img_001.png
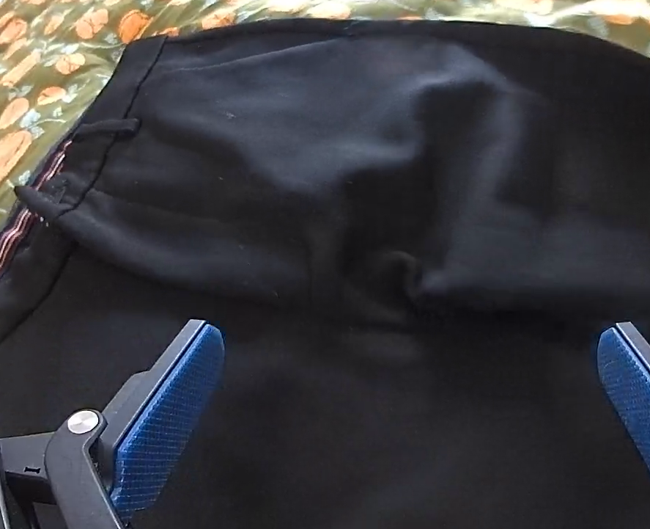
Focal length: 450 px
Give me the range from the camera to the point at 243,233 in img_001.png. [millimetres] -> 187 millimeters.
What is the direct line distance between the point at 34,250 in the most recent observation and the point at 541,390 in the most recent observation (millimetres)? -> 232 millimeters.
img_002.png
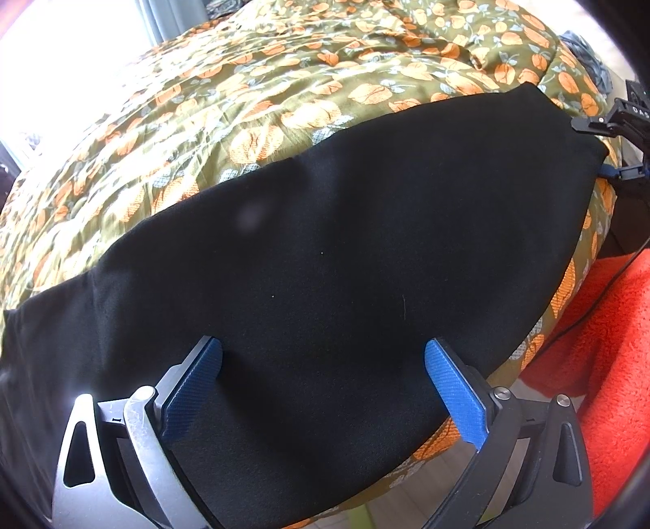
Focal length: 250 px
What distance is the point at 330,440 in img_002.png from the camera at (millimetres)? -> 88 millimeters.
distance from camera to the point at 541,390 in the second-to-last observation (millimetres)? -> 133 millimeters.
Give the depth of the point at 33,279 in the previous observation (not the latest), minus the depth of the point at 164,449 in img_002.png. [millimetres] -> 146 millimeters.
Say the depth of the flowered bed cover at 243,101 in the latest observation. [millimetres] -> 228 millimeters.
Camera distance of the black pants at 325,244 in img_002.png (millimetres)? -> 118 millimeters.
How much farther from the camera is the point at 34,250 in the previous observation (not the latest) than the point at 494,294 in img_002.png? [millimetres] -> 93 millimeters.
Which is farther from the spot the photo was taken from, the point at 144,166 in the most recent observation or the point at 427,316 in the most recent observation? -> The point at 144,166 in the most recent observation.
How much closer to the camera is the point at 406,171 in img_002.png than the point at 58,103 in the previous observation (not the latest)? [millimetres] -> 157 millimeters.
